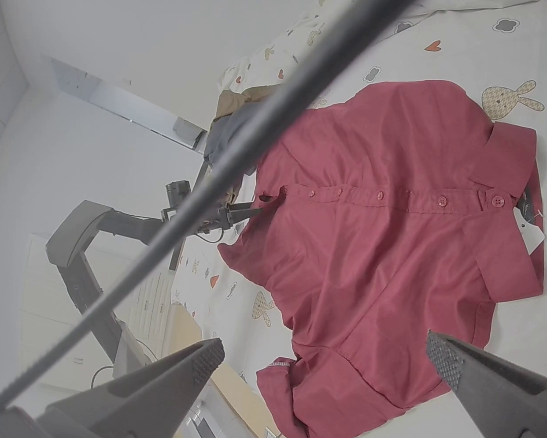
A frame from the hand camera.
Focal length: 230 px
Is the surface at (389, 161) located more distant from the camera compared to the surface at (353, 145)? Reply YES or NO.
NO

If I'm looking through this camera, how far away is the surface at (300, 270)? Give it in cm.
38.1 centimeters

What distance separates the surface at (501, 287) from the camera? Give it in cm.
12.5 centimeters

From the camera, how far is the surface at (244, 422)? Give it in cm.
34.7 centimeters

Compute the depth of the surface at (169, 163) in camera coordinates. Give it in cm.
335.6 centimeters

